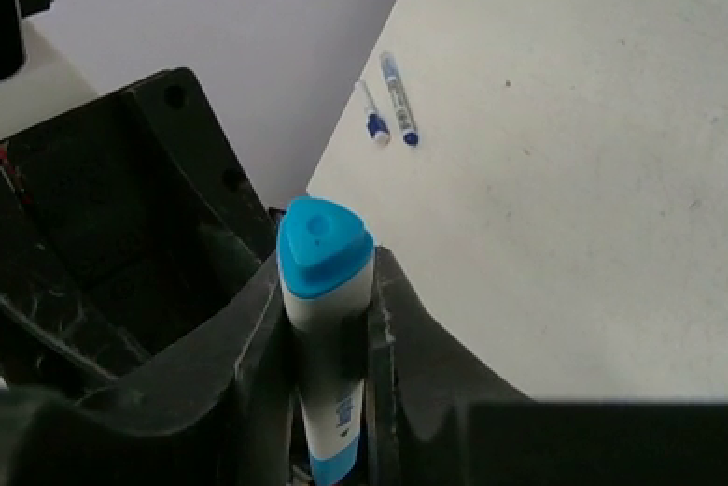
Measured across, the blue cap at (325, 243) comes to 1.3cm.
